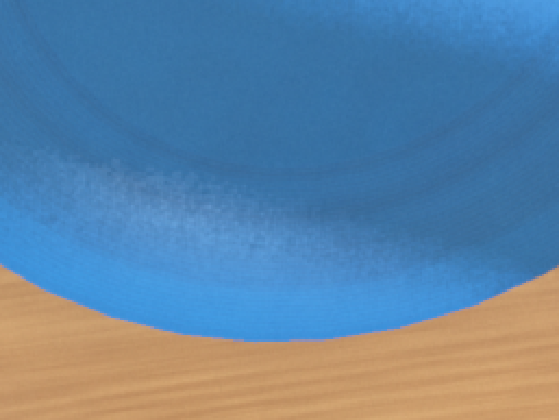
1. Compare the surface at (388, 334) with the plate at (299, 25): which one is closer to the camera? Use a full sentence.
Checking the surface at (388, 334) against the plate at (299, 25), the one with less depth is the plate at (299, 25).
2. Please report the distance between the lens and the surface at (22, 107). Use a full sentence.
The surface at (22, 107) appears at a camera distance of 32.4 cm.
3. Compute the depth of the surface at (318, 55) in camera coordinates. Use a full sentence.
In this image, the depth of the surface at (318, 55) is roughly 33.0 cm.
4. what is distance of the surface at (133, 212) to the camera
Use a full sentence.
The surface at (133, 212) lies at roughly 34.5 cm from the camera.
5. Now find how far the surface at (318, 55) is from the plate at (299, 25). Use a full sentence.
The segment joining the plate at (299, 25) and the surface at (318, 55) has a length of 1.1 cm.
